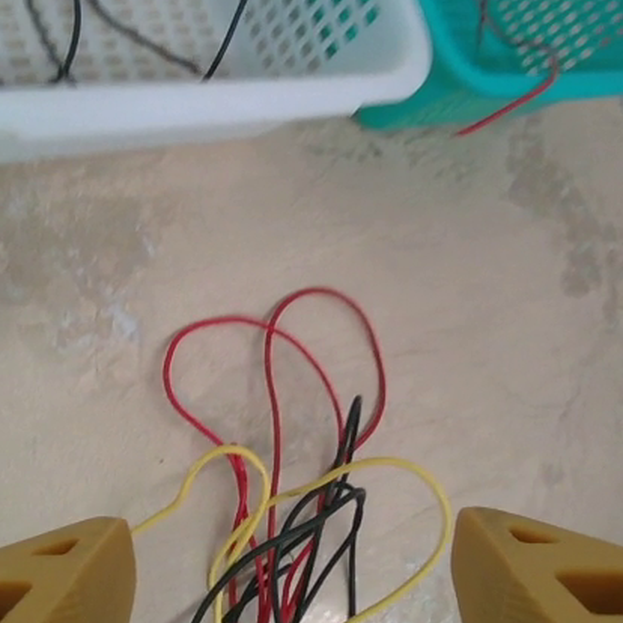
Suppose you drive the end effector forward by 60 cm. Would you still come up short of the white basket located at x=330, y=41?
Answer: no
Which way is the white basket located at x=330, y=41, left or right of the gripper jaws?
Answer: right
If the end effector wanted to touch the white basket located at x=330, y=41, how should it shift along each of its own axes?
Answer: 2.2 cm to the right, 7.0 cm up and 27.5 cm forward
